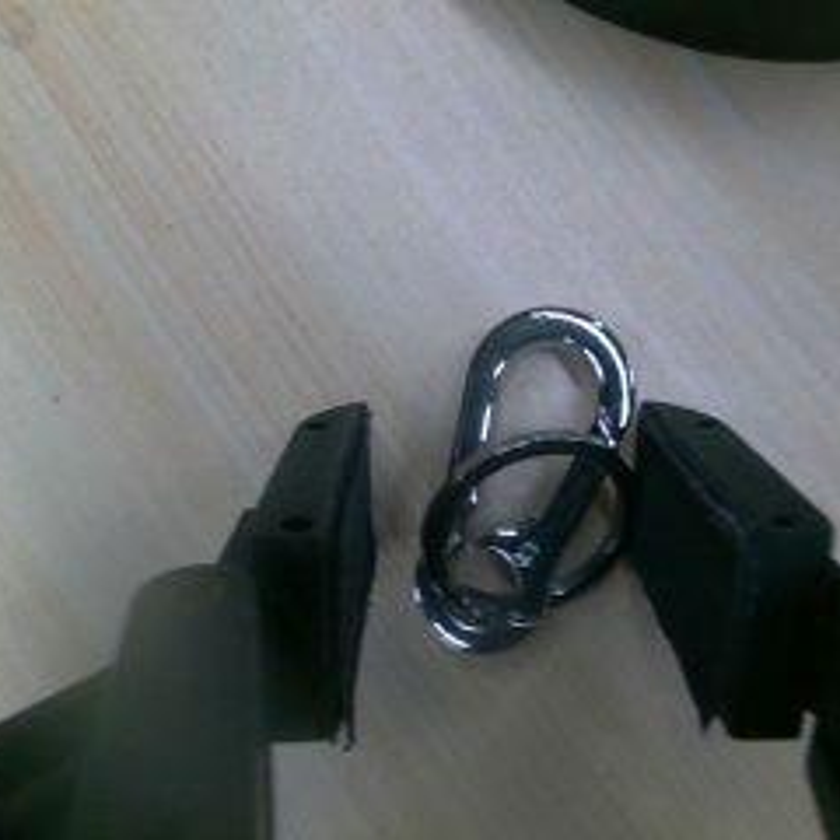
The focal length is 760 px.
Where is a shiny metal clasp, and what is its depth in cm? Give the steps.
Location: (481, 621)
Endpoints: (489, 647), (586, 315)
Size in pixels = √((586 - 489)² + (647 - 315)²) = 346 px
Actual size ≈ 4.9 cm
Distance = focal length · actual size / size in pixels = 760 · 4.9 / 346 = 10.8 cm
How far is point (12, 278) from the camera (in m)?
0.112
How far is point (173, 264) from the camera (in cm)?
11.2
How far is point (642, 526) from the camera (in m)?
0.091
